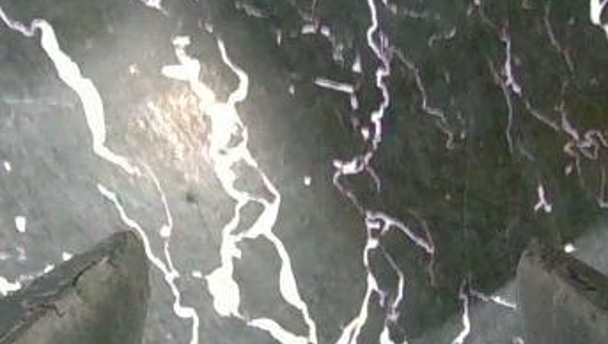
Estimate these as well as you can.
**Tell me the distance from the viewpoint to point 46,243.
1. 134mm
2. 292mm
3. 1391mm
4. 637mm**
2

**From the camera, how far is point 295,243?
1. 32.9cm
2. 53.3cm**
1

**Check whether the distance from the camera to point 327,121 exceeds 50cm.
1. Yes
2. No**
2

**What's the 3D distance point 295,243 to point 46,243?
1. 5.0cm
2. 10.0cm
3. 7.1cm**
2

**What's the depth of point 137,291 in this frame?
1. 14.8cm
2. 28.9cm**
1

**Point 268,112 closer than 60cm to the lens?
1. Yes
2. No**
1

